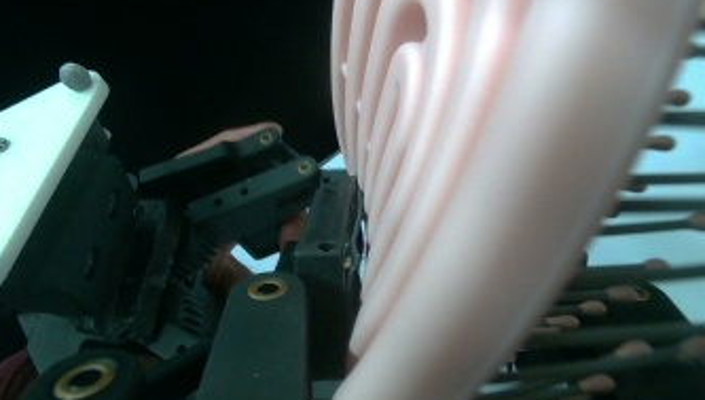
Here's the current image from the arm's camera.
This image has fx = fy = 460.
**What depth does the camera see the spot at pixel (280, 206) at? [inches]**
Roughly 6.6 in.

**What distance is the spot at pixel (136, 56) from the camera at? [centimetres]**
Roughly 85.9 cm.

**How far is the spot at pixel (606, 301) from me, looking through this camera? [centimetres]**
Roughly 6.8 cm.

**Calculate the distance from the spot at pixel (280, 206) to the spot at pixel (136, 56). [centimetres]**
Roughly 82.8 cm.

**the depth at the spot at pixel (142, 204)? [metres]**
Roughly 0.169 m.

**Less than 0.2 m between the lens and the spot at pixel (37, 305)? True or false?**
True.

